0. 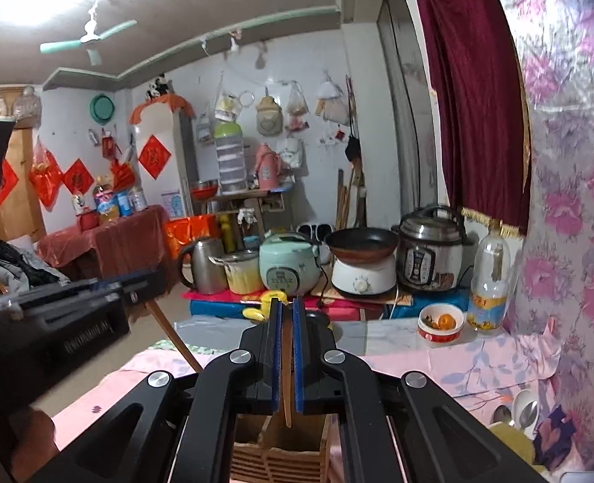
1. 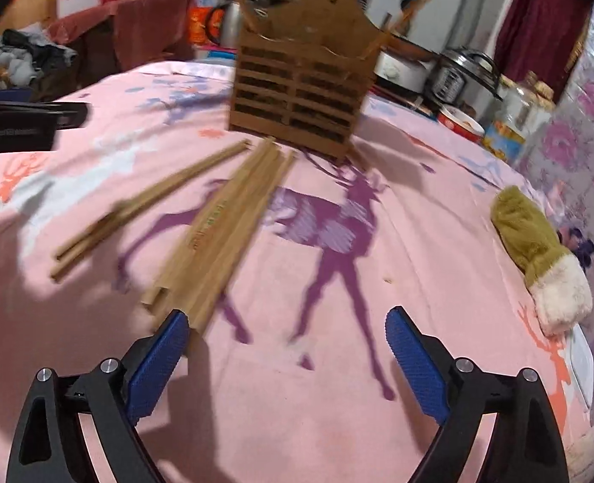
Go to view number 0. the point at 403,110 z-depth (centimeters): 184
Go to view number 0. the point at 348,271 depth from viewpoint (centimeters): 83
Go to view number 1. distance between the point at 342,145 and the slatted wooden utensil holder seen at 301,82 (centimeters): 8
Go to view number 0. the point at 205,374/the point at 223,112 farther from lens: point at 223,112
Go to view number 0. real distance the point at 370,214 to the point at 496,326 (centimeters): 174
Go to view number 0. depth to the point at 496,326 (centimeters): 49
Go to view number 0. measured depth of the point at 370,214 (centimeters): 217
